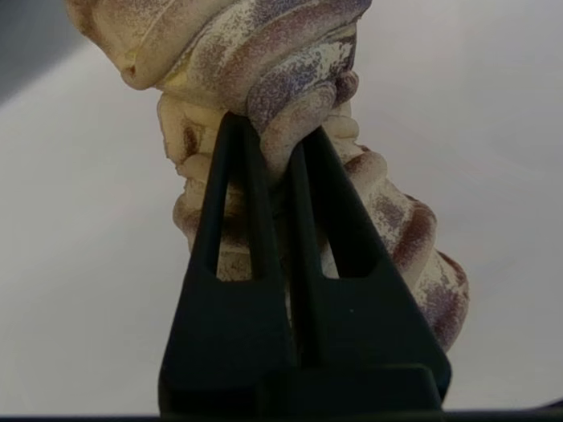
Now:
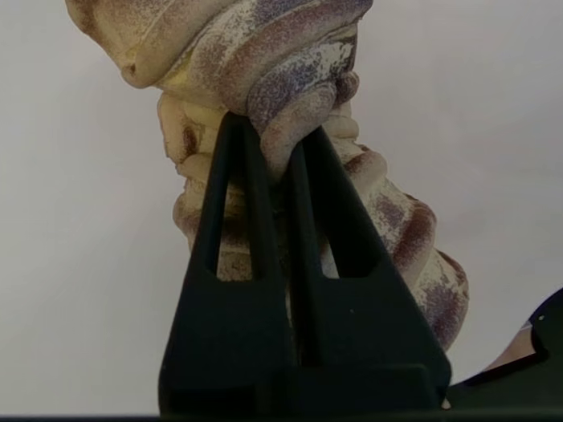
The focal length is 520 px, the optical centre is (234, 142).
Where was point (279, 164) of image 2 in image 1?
on the gripper
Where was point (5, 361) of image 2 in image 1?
out of view
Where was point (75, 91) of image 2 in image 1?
out of view
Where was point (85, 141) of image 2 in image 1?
out of view
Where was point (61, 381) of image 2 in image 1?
out of view
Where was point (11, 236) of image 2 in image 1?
out of view
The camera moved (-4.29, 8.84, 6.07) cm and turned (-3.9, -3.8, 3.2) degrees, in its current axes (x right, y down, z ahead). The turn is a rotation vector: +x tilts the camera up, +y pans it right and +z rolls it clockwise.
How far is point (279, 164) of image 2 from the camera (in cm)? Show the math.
In image 1: it moves with the camera, so can't triangulate
Estimated depth: about 10.5 cm
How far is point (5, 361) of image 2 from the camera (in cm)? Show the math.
In image 1: out of view, so can't triangulate
Estimated depth: about 29.8 cm
